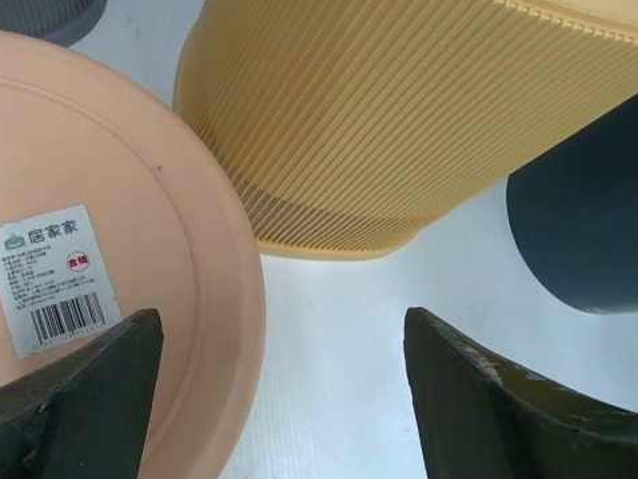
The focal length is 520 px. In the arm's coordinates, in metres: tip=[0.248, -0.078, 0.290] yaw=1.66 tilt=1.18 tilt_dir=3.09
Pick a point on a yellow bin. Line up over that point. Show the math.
Yellow bin: pixel (370, 75)
Spot straight below the gripper: (250, 333)
Offset right in the image ≈ 0.055 m
Offset up in the image ≈ 0.118 m
Image right, in the arm's axes = (cos(yaw), sin(yaw)) = (cos(1.66), sin(1.66)) = (-0.089, 0.996)
Image up, in the arm's axes = (-sin(yaw), cos(yaw)) = (-0.996, -0.089)
Move = offset right × image right + offset up × image up = 0.055 × (-0.089, 0.996) + 0.118 × (-0.996, -0.089) = (-0.122, 0.044) m
Target = tip + move = (0.248, -0.078) + (-0.122, 0.044) = (0.126, -0.034) m
Distance to move = √((-0.122)² + 0.044²) = 0.130 m
Lined up before the move (within 0.02 m)? 0.130 ≥ 0.02, so no
